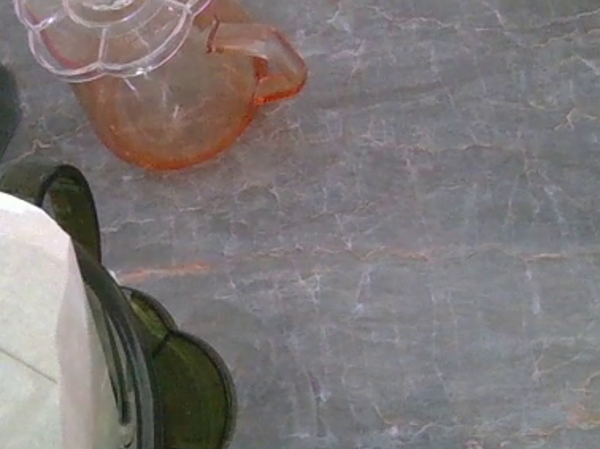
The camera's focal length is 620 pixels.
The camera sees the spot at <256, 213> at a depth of 0.33 m.
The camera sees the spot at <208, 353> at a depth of 0.20 m.
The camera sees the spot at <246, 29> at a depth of 0.27 m.
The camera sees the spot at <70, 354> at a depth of 0.11 m.
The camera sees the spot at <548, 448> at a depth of 0.27 m.
